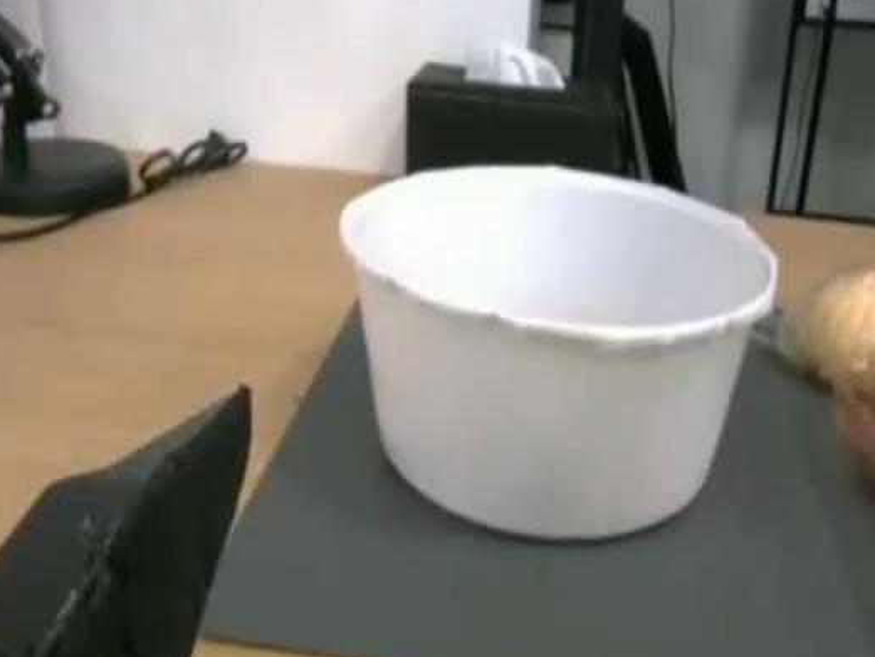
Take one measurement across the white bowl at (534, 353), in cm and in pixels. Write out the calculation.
Physical size ≈ 17.9 cm
Edge pixels: (368, 353), (743, 353)
Size in pixels = 743 − 368 = 375 px
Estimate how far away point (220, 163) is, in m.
0.886
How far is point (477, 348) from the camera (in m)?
0.351
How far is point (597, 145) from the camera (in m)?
0.775
